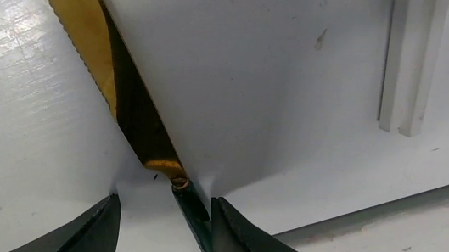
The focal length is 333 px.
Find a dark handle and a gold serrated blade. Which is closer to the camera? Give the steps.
Dark handle: at (195, 220), depth ≈ 15.6 cm
Gold serrated blade: at (89, 41), depth ≈ 9.4 cm
Compare the depths: 9.4 < 15.6
Closer to the camera: gold serrated blade
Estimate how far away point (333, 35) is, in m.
0.101
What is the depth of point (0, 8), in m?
0.087
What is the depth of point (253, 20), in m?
0.096
